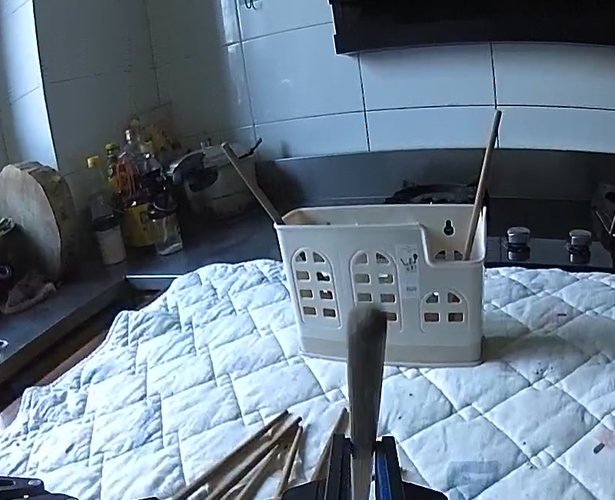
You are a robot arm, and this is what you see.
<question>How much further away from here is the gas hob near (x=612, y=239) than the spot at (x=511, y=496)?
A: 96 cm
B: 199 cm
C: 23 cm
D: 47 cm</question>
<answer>D</answer>
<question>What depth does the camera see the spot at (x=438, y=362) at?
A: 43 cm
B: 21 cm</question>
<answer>A</answer>
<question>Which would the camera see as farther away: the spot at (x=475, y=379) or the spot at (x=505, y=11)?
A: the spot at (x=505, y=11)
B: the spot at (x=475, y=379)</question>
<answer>A</answer>
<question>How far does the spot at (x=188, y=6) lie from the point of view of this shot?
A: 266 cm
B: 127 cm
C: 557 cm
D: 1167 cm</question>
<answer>B</answer>
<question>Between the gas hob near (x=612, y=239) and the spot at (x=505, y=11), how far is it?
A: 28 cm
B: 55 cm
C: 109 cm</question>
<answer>B</answer>
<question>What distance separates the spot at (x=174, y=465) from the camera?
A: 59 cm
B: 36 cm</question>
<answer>B</answer>
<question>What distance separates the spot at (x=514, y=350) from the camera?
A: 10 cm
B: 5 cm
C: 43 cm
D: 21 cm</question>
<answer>C</answer>
